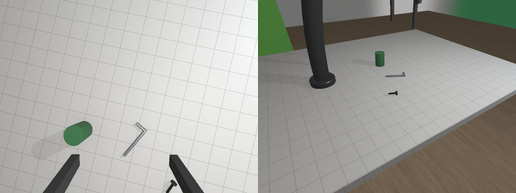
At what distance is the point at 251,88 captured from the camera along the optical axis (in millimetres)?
316

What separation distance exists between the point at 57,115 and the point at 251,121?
0.440 meters

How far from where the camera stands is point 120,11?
0.335m

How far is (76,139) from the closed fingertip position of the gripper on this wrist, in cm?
16.6

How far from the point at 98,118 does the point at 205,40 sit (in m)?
0.303

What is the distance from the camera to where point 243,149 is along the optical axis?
0.314 metres

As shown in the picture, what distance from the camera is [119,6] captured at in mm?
336

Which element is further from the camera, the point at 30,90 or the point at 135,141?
the point at 30,90

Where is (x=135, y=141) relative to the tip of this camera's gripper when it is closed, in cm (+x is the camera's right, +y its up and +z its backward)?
(1.9, -3.7, -17.8)

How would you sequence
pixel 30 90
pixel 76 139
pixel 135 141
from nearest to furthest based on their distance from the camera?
pixel 76 139
pixel 135 141
pixel 30 90

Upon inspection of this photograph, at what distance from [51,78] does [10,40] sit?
142 millimetres

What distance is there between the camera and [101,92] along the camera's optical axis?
333 mm

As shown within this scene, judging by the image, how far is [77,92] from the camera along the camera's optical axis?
0.336m

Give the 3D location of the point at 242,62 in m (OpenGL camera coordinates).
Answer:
(0.253, 0.076, -0.319)

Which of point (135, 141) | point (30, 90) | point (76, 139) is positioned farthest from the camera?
point (30, 90)

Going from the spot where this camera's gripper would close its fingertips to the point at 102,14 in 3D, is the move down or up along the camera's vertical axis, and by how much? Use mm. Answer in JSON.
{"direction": "up", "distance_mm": 259}

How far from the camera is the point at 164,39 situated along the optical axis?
0.329 meters

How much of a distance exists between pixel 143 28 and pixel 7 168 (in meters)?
0.464

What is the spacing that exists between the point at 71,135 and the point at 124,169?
147 mm

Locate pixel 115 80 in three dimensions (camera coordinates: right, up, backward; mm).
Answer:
(-31, 37, -332)

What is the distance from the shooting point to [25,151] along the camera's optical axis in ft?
1.111

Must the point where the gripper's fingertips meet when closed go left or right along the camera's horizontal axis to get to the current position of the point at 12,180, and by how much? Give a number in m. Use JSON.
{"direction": "left", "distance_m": 0.271}

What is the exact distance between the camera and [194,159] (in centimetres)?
31.9

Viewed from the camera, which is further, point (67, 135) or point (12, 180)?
point (12, 180)

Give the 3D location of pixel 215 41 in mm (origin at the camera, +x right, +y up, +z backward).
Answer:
(195, 126, -323)

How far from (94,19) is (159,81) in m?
0.214
